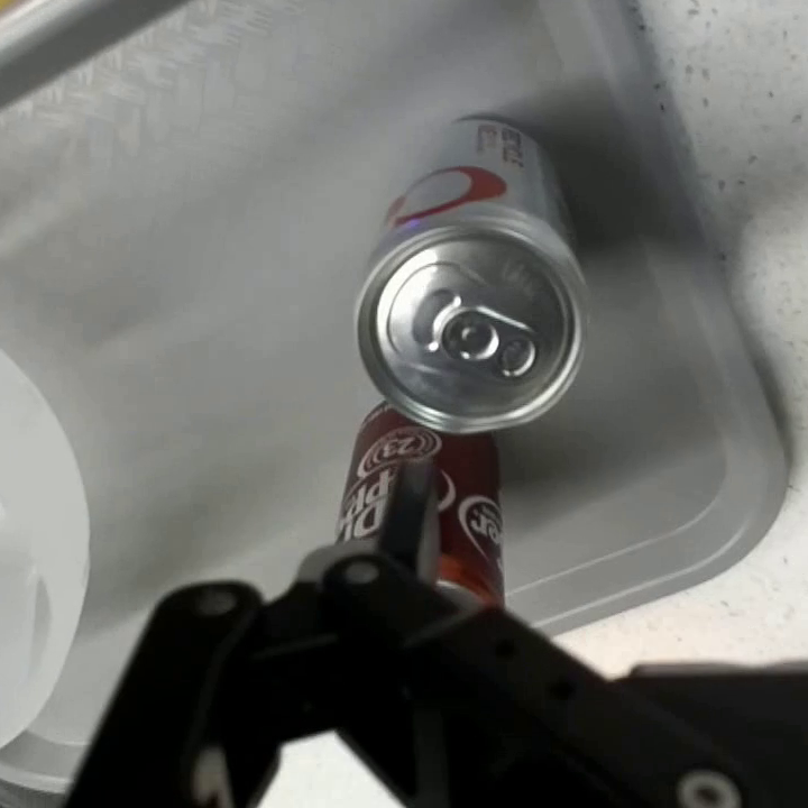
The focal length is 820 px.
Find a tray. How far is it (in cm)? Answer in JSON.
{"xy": [134, 226], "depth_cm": 28.2}
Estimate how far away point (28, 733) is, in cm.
41.6
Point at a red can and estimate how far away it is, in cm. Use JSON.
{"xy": [398, 441], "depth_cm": 28.4}
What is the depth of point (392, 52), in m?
0.256
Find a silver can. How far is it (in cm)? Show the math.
Pixel: (474, 295)
Edges: (377, 248), (585, 311)
Span in pixels = √((585 − 377)² + (311 − 248)²) = 217 px
True span ≈ 4.7 cm
Distance = focal length × true span / span in pixels = 820 × 4.7 / 217 = 17.8 cm
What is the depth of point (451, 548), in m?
0.242
